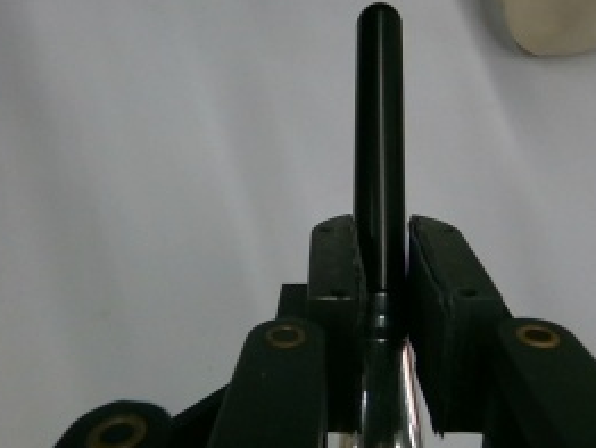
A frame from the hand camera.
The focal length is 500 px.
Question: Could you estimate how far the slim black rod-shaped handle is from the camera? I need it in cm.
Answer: 9.2

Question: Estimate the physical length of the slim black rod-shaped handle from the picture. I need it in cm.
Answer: 5.7

